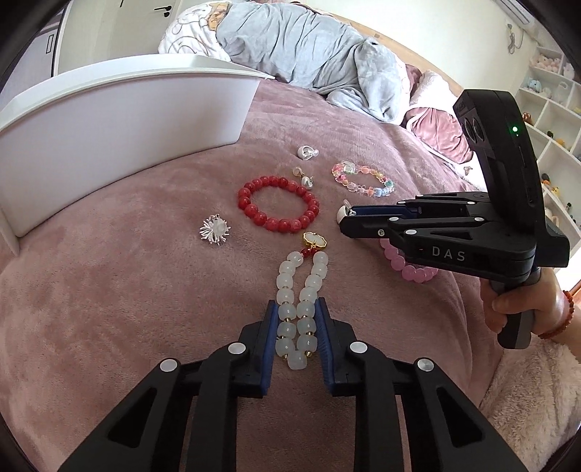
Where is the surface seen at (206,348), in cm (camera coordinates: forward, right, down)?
(9.6, -4.2, 4.8)

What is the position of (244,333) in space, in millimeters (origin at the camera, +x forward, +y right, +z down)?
(89, -20, 35)

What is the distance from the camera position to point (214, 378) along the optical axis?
5.9cm

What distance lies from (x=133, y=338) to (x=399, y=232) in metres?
0.164

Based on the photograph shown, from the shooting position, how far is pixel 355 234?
6.74 inches

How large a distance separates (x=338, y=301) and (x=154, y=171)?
0.184 metres

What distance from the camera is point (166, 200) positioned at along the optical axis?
0.140m

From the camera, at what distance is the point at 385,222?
0.150 m

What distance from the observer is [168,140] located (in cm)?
16.6

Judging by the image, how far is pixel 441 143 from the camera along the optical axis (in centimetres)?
74.4

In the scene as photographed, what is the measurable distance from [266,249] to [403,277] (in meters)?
0.107

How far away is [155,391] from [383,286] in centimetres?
14.7

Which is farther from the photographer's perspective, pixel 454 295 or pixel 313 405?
pixel 454 295

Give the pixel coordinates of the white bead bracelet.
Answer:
(301, 301)

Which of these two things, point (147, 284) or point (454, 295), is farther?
point (454, 295)

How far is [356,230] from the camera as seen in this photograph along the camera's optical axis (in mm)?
170

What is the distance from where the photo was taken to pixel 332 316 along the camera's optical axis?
125 millimetres

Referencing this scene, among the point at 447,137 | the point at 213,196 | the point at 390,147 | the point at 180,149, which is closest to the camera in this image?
the point at 213,196
